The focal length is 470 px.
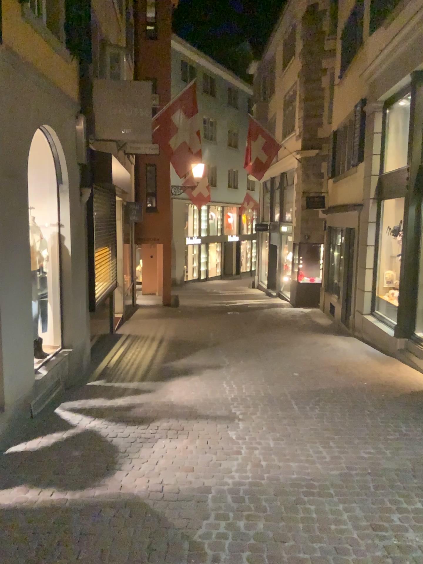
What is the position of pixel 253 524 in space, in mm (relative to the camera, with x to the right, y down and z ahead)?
(255, 1482, 2803)

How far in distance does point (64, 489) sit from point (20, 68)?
3.58 meters

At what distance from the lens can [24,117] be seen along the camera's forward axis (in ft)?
14.1

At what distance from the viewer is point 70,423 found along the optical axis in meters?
4.37

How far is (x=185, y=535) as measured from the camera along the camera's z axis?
2.67 m

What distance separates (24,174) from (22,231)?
0.51m

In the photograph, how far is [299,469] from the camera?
140 inches

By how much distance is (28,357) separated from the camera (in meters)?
4.30

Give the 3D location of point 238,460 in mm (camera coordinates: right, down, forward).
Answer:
(214, 1446, 3682)

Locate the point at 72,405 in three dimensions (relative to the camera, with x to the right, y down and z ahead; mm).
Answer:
(-1414, 1329, 4820)

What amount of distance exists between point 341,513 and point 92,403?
2.84 metres

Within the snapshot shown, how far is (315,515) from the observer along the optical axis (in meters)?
2.93

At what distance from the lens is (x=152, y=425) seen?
14.4 ft

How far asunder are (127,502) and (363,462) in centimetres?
188

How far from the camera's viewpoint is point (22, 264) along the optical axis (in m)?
4.21

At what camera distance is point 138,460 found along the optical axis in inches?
142
